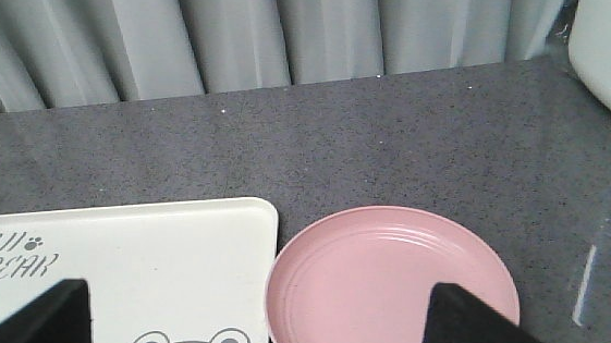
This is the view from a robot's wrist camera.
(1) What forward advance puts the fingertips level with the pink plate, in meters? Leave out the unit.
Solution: 0.308
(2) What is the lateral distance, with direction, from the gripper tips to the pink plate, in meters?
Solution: right by 0.082
